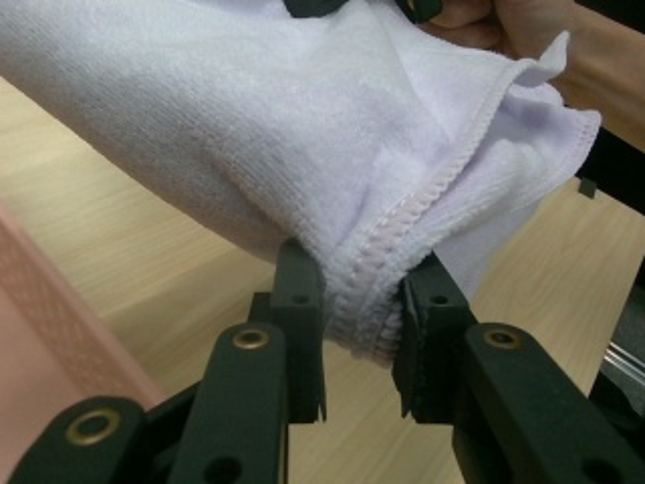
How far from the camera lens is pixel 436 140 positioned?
11.1cm

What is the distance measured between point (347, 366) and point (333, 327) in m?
0.211

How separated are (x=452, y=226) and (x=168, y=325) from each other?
23.5cm

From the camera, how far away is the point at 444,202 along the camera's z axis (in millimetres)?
97

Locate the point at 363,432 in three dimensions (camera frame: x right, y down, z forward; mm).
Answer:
(25, 115, 265)

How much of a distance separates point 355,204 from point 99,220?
0.294m

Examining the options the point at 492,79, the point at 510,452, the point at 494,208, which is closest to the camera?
the point at 510,452

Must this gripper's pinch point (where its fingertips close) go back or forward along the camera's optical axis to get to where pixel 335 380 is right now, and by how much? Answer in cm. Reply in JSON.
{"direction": "forward", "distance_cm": 17.2}

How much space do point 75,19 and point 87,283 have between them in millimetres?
225

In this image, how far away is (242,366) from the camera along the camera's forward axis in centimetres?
6.3

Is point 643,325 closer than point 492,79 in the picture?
No

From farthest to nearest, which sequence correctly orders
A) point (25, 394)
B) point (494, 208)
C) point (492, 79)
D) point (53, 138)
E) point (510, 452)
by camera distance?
point (53, 138), point (25, 394), point (492, 79), point (494, 208), point (510, 452)

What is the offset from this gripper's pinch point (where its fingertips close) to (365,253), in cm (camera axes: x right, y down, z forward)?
(0.3, -0.5, -2.1)

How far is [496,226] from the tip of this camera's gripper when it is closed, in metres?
0.040

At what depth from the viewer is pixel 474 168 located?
0.341 ft

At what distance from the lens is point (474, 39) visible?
0.842 feet

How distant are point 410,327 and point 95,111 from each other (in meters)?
0.086

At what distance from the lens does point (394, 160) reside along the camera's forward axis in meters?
0.105

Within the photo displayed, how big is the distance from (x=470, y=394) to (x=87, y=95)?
0.103 metres

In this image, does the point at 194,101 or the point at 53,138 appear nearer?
the point at 194,101

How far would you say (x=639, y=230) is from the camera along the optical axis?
51.9 cm

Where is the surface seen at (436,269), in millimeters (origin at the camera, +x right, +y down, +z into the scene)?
(23, 6, 90)

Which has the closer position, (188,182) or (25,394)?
(188,182)

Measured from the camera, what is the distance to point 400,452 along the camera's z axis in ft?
0.859

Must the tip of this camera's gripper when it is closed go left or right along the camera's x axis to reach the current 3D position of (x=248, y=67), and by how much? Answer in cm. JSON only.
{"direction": "left", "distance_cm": 2.5}

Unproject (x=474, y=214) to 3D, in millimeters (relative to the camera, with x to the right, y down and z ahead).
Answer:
(34, -6, 97)

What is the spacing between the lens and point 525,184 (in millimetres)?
111
